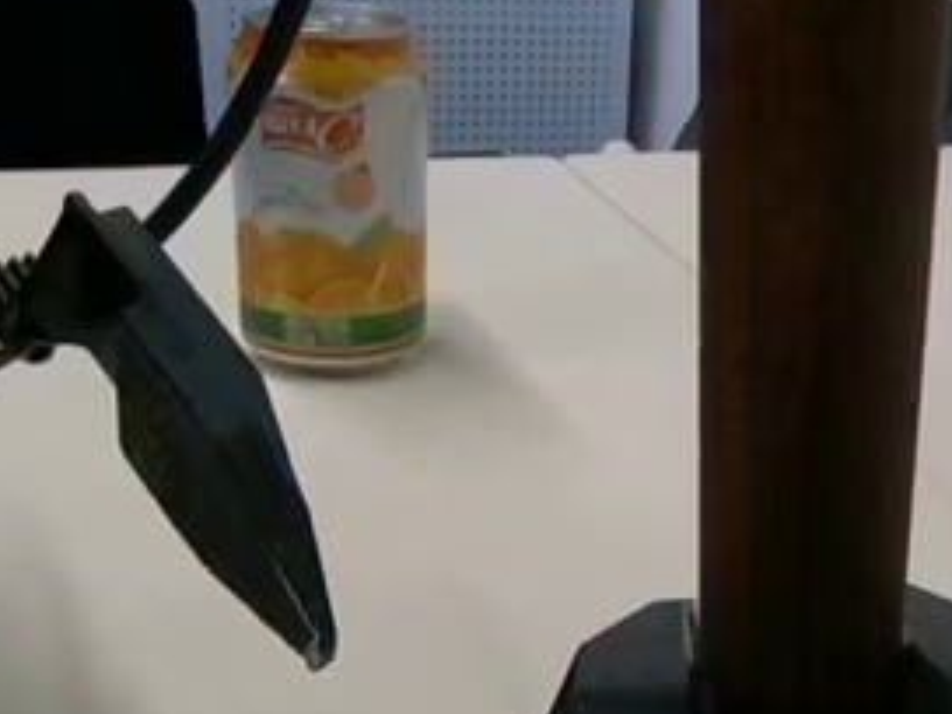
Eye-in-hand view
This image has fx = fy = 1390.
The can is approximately 5.8cm in width.
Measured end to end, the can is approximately 10.9cm.
